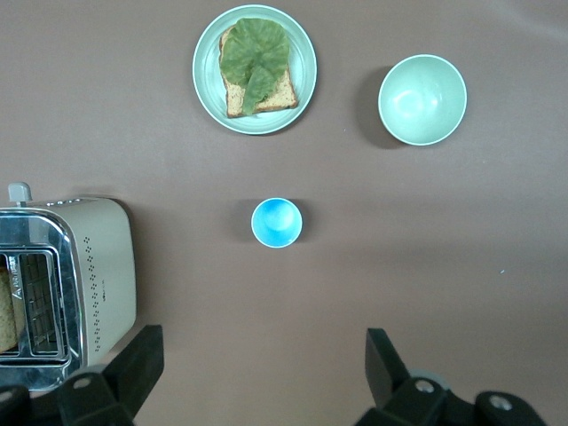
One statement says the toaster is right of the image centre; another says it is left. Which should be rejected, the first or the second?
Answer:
the first
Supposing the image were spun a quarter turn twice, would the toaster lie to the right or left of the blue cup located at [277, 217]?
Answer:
right
